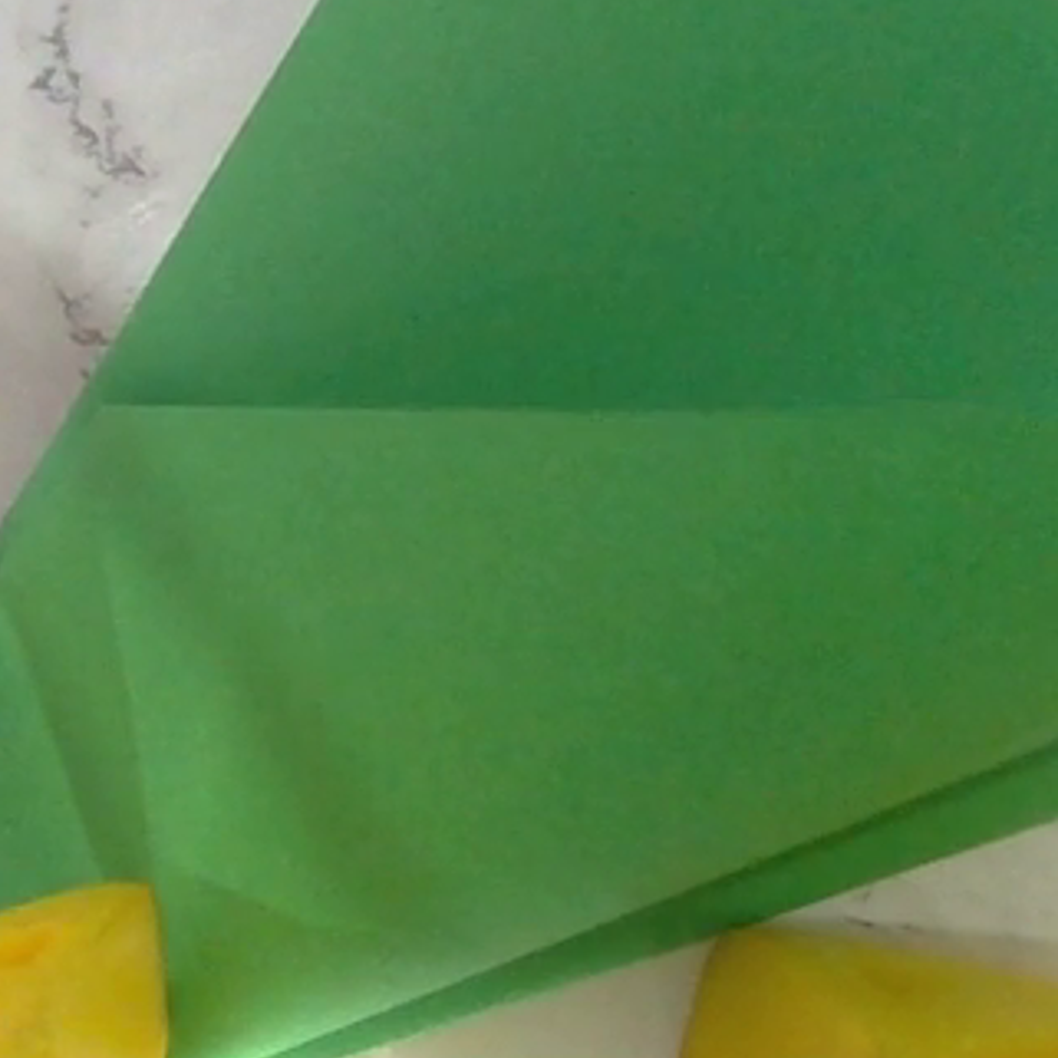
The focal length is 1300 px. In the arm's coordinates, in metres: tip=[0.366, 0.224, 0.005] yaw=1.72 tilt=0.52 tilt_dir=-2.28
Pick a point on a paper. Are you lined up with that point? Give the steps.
Paper: at (726, 430)
Going straight down, the gripper lands at: (465, 959)
Gap right in the image ≈ 0.020 m
Gap up in the image ≈ 0.038 m
Image right, in the arm's axes = (cos(yaw), sin(yaw)) = (cos(1.72), sin(1.72)) = (-0.149, 0.989)
Image up, in the arm's axes = (-sin(yaw), cos(yaw)) = (-0.989, -0.149)
Move = gap right * image right + gap up * image up = 0.020 * (-0.149, 0.989) + 0.038 * (-0.989, -0.149) = (-0.041, 0.014) m
Target = tip + move = (0.366, 0.224) + (-0.041, 0.014) = (0.325, 0.238) m
Length of the move = sqrt((-0.041)^2 + 0.014^2) = 0.043 m
Lined up (within 0.02 m)? 0.043 >= 0.02, so no
